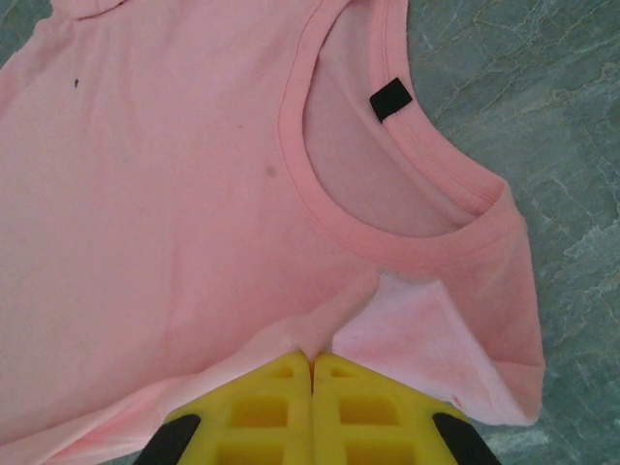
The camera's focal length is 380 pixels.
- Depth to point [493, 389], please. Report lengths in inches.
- about 6.8 inches
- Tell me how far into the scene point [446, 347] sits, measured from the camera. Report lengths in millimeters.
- about 168 millimeters
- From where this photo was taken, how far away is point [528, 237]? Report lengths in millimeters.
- about 194 millimeters
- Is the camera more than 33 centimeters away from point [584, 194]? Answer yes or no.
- no
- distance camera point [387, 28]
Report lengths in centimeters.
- about 21.7 centimeters
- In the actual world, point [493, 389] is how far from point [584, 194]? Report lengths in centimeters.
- about 10.5 centimeters
